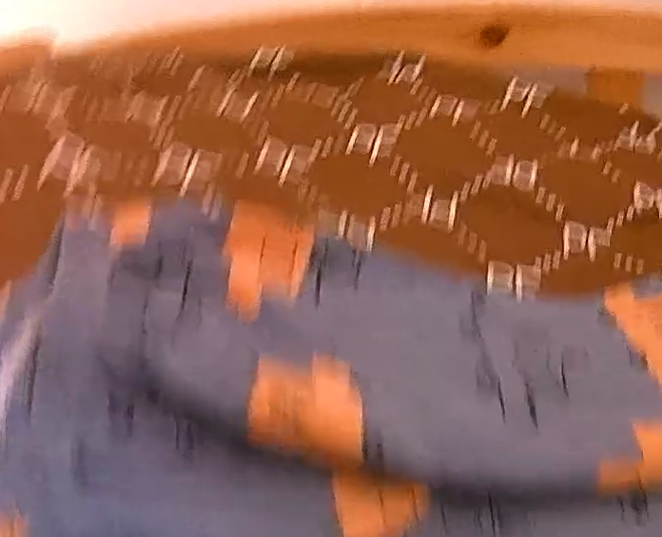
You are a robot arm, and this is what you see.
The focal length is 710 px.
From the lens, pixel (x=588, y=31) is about five hundred sixty-six millimetres away.
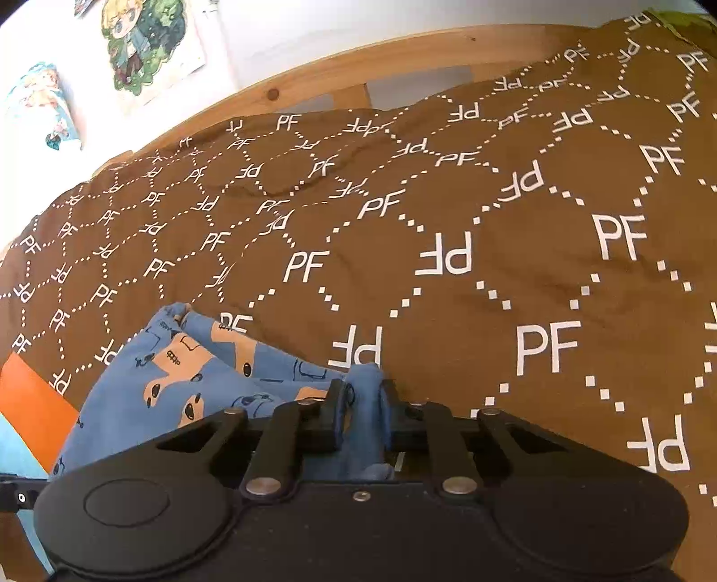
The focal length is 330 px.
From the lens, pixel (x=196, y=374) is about one hundred fifty-seven millimetres away.
